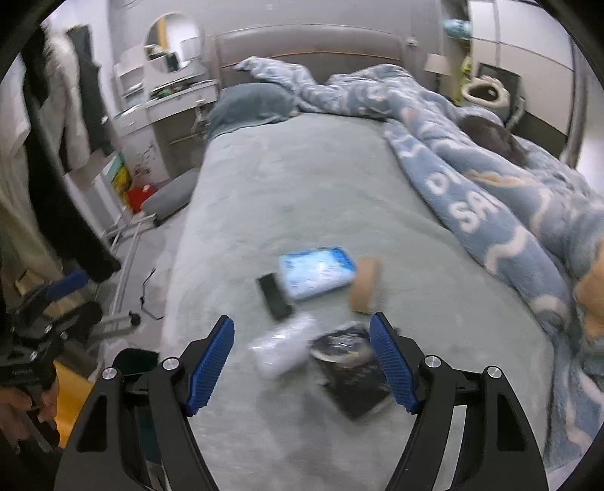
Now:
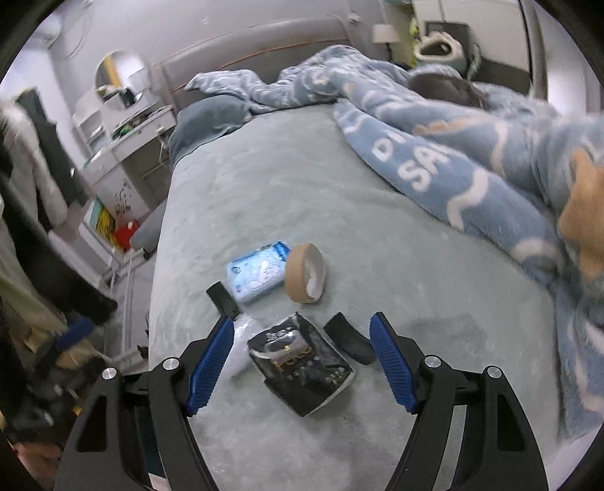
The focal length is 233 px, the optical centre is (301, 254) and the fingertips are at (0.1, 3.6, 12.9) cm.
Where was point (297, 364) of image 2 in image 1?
[358, 371]
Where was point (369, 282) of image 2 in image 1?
[415, 304]
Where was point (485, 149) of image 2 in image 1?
[528, 210]
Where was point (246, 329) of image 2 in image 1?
[305, 328]
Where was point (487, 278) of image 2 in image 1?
[509, 321]
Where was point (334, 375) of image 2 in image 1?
[386, 385]
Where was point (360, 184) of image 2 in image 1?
[411, 210]
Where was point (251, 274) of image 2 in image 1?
[307, 272]
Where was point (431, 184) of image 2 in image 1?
[478, 229]
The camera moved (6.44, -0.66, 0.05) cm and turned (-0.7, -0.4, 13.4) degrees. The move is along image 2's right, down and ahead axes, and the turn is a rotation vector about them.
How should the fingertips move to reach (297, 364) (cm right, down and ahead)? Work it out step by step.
Same point in image 1: (358, 371)
Lens distortion: too large to triangulate
Estimated depth ≈ 15.2 cm
Right of the camera ≈ -0.3 cm
Down from the camera ≈ 7.8 cm
Offset = (right, down, depth) - fingertips = (-0.3, 7.8, 15.2) - (0.1, 3.6, 12.9) = (-0.4, 4.2, 2.3) cm
Between the fingers? no
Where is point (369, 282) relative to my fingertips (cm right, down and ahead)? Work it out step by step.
Same point in image 1: (415, 304)
Lens distortion: too large to triangulate
Estimated depth ≈ 21.4 cm
Right of the camera ≈ 6.4 cm
Down from the camera ≈ 2.7 cm
Offset = (right, down, depth) - fingertips = (6.4, 2.7, 21.4) - (0.1, 3.6, 12.9) = (6.3, -0.9, 8.5) cm
Between the fingers? no
